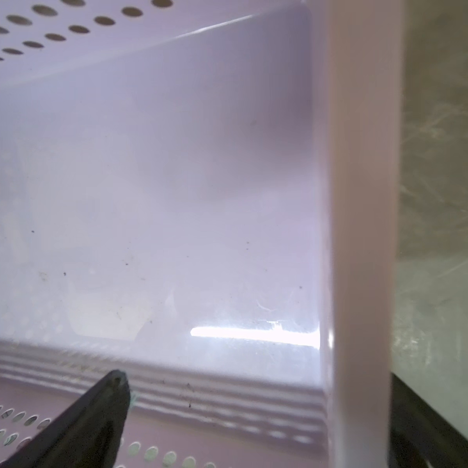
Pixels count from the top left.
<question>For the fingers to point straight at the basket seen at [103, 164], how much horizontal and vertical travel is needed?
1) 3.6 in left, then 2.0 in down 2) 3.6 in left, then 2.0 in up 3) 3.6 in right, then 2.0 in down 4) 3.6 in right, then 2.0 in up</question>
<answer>2) 3.6 in left, then 2.0 in up</answer>
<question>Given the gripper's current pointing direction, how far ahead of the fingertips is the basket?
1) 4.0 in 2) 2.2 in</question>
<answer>1) 4.0 in</answer>
